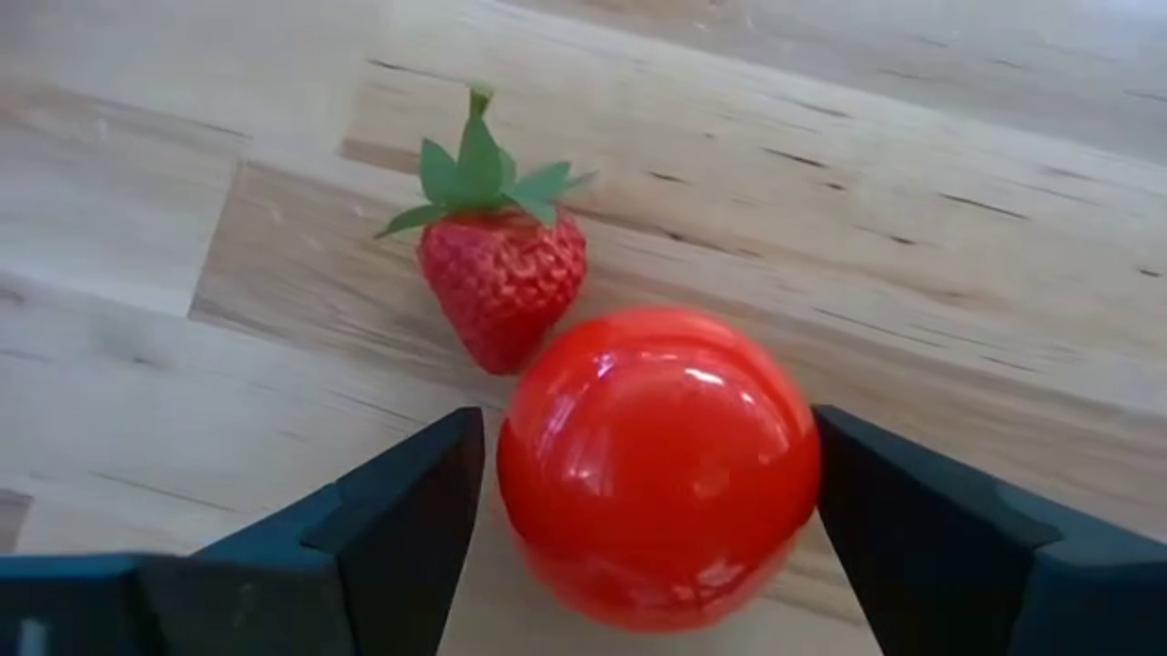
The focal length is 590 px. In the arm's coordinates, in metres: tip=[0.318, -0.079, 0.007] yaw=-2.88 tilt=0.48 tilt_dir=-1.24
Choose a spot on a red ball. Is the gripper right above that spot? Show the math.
Red ball: pixel (655, 463)
Spot straight below the gripper: (652, 430)
Error right in the image ≈ -0.002 m
Error up in the image ≈ -0.003 m
Image right, in the arm's axes = (cos(yaw), sin(yaw)) = (cos(-2.88), sin(-2.88)) = (-0.966, -0.259)
Image up, in the arm's axes = (-sin(yaw), cos(yaw)) = (0.259, -0.966)
Move = error right × image right + error up × image up = -0.002 × (-0.966, -0.259) + (-0.003) × (0.259, -0.966) = (0.001, 0.003) m
New position = tip + move = (0.318, -0.079) + (0.001, 0.003) = (0.319, -0.076) m
Length of the move = √(0.001² + 0.003²) = 0.003 m
Lined up (within 0.02 m)? 0.003 < 0.02, so yes
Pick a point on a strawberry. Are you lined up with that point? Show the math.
Strawberry: pixel (498, 265)
Spot straight below the gripper: (652, 430)
Error right in the image ≈ -0.027 m
Error up in the image ≈ 0.029 m
Image right, in the arm's axes = (cos(yaw), sin(yaw)) = (cos(-2.88), sin(-2.88)) = (-0.966, -0.259)
Image up, in the arm's axes = (-sin(yaw), cos(yaw)) = (0.259, -0.966)
Move = error right × image right + error up × image up = -0.027 × (-0.966, -0.259) + 0.029 × (0.259, -0.966) = (0.034, -0.021) m
New position = tip + move = (0.318, -0.079) + (0.034, -0.021) = (0.352, -0.100) m
Length of the move = √(0.034² + (-0.021)²) = 0.040 m
Lined up (within 0.02 m)? 0.040 ≥ 0.02, so no
